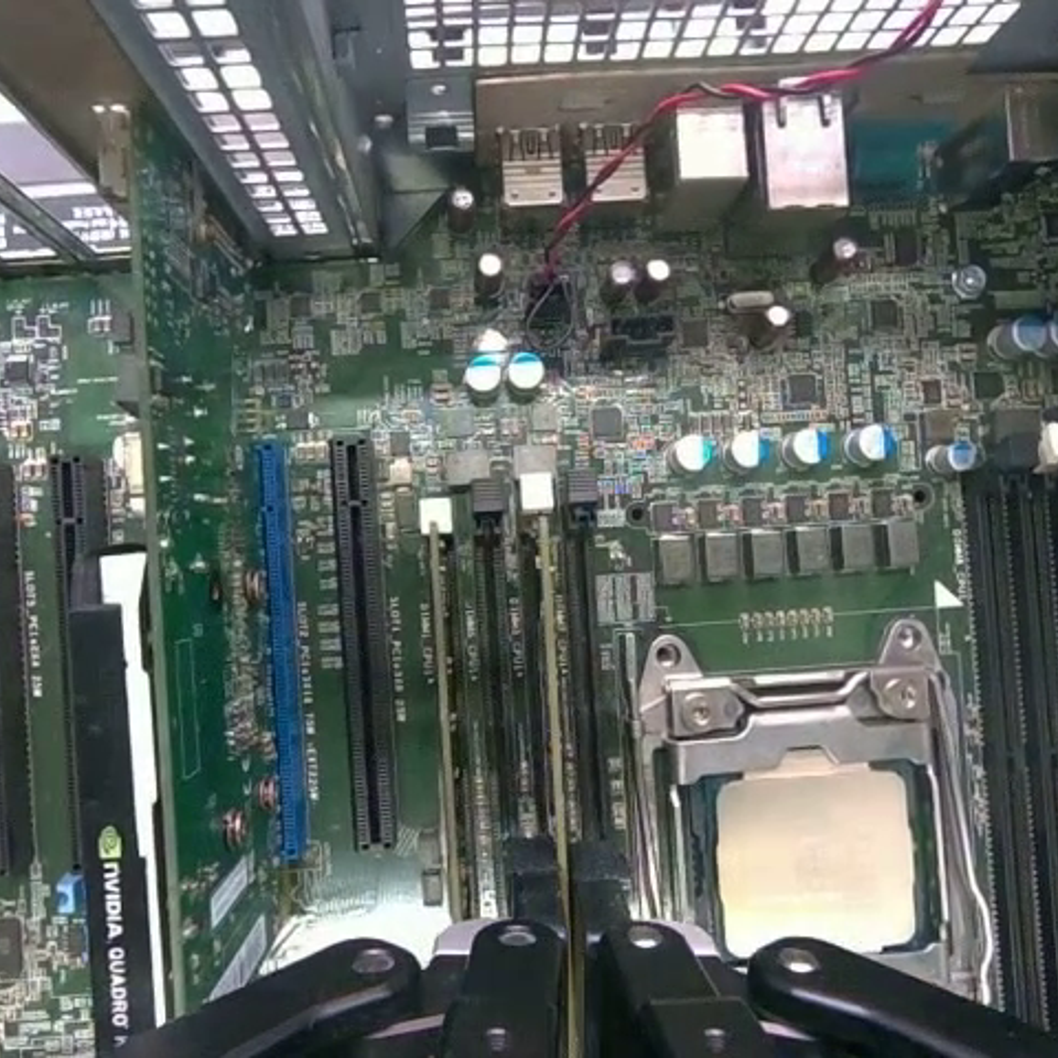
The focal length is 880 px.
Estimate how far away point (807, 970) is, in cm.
10.4
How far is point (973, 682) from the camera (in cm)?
20.0
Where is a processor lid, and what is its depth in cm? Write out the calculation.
Pixel: (816, 847)
Endpoints: (718, 853), (914, 847)
Apparent size = √((914 − 718)² + (853 − 847)²) = 196 px
Real size ≈ 4.4 cm
Distance from the camera = focal length × real size / apparent size = 880 × 4.4 / 196 = 19.8 cm
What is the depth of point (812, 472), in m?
0.200
